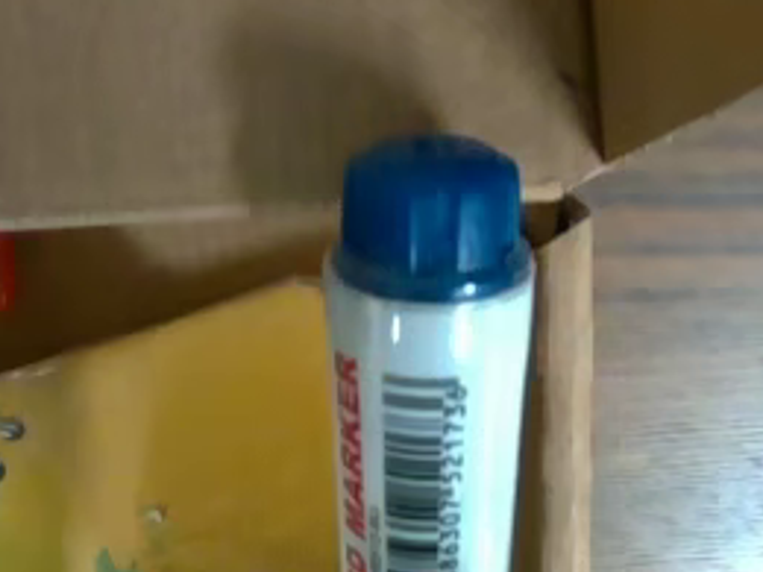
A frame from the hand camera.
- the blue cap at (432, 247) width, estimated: 1.3 cm
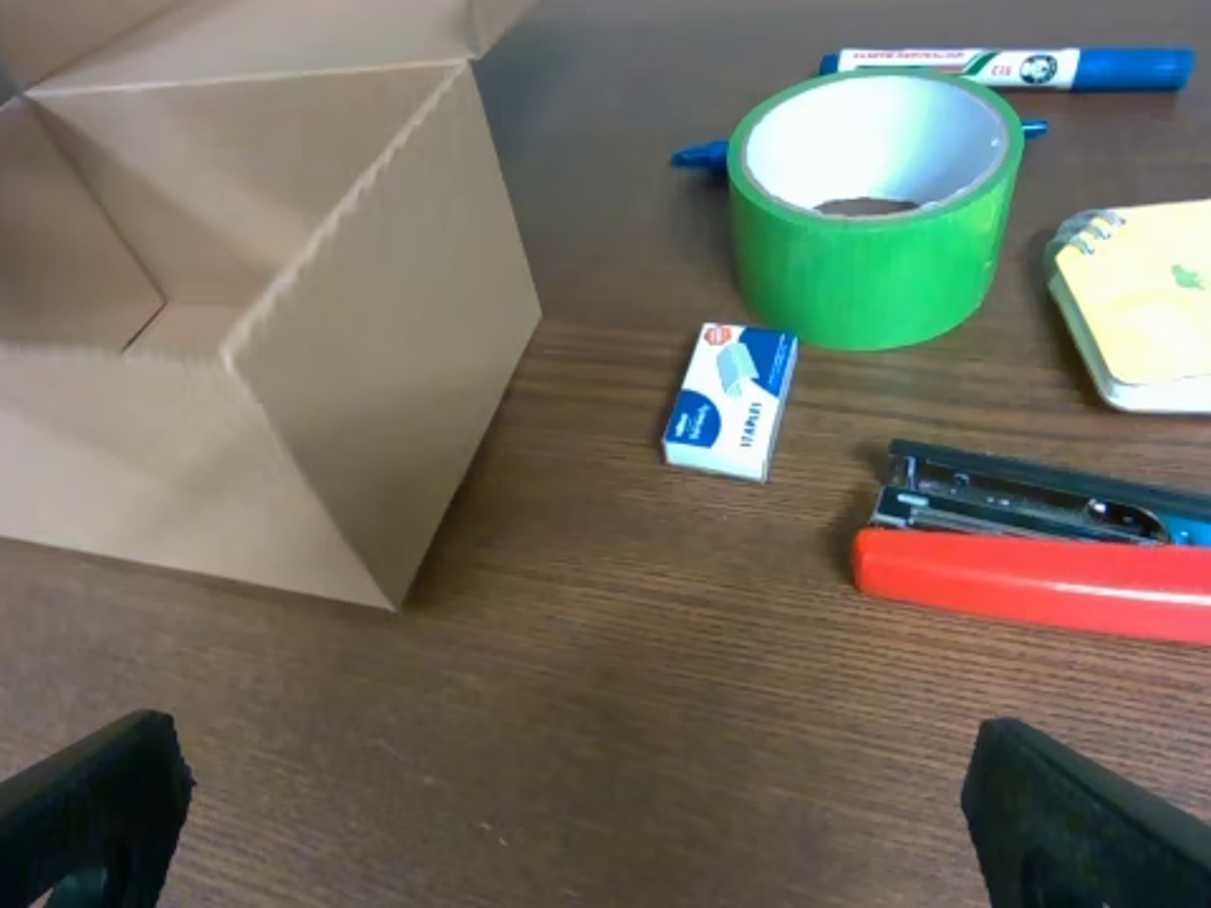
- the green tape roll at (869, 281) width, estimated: 8.3 cm
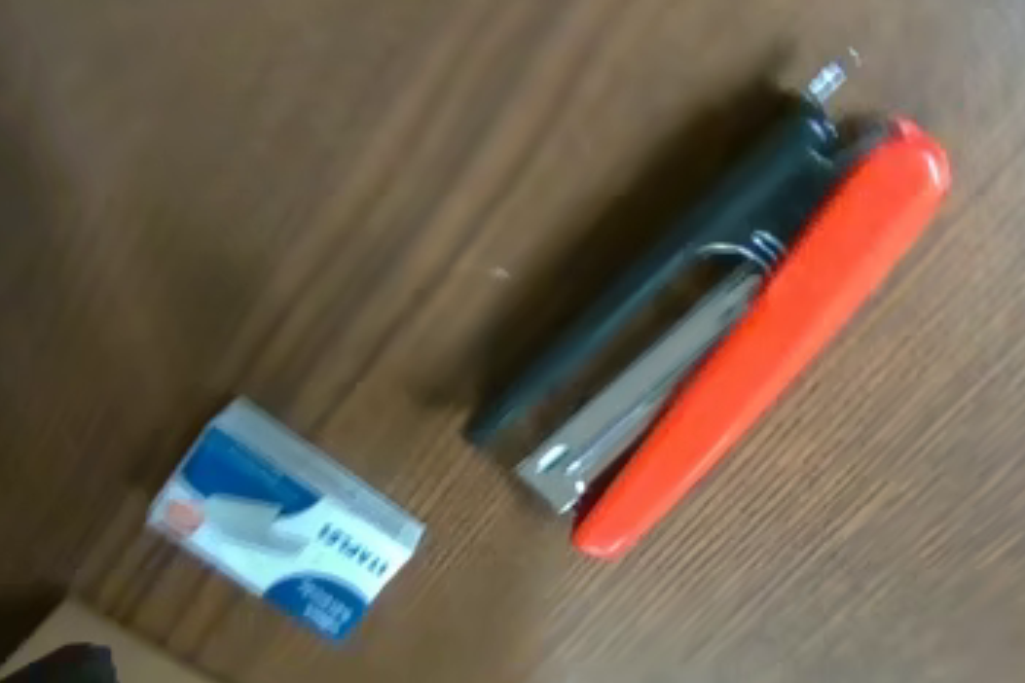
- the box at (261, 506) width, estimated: 3.5 cm
